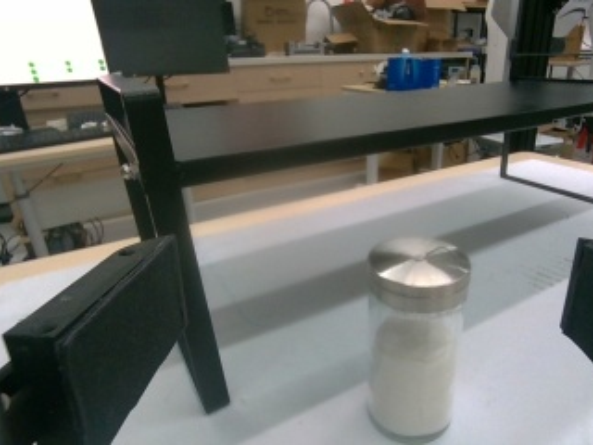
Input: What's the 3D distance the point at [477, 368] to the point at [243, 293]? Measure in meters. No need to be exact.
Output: approximately 0.22 meters
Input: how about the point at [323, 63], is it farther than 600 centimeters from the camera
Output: no
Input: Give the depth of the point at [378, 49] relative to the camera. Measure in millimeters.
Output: approximately 2668 millimeters
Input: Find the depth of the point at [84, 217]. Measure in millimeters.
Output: approximately 1705 millimeters
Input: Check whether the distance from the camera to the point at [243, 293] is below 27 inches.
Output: yes
